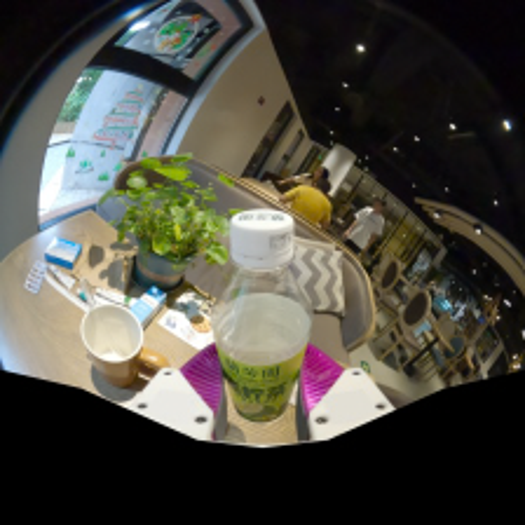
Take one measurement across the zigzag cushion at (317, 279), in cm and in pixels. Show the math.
Actual size: about 37.3 cm
Edge pixels: (317, 249), (317, 310)
Size in the image = 310 - 249 = 61 px
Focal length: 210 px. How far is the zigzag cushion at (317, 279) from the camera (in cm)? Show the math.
Depth = focal length * actual size / size in the image = 210 * 37.3 / 61 = 128.4 cm
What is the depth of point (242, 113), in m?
1.946
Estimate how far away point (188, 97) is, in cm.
119.4
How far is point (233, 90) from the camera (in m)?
1.463
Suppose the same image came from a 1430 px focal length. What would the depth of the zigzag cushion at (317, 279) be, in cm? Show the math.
Depth = focal length * actual size / size in the image = 1430 * 37.3 / 61 = 874.4 cm
